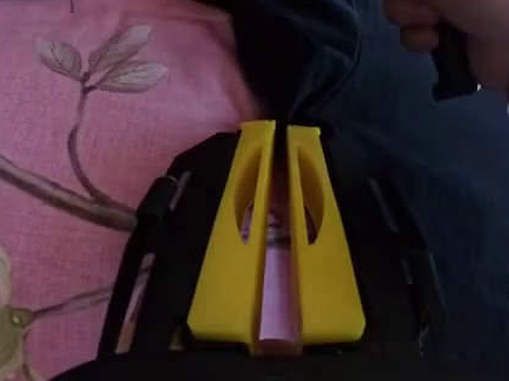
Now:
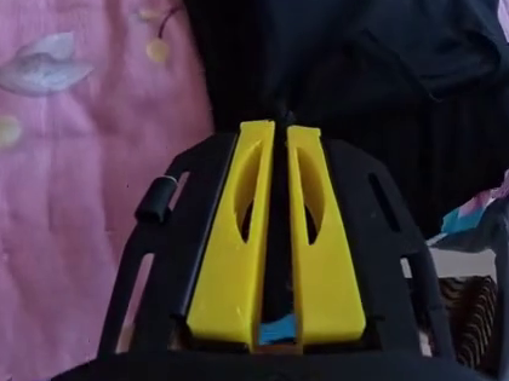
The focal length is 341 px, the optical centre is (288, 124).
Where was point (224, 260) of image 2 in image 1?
moved
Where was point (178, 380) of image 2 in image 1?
on the gripper
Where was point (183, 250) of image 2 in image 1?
on the gripper
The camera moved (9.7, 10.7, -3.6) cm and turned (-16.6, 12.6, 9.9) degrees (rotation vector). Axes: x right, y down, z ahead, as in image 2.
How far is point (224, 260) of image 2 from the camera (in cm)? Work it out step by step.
In image 1: it moved, so can't triangulate
Estimated depth ≈ 7.3 cm
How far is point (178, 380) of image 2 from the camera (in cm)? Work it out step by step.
In image 1: it moves with the camera, so can't triangulate
Estimated depth ≈ 4.6 cm
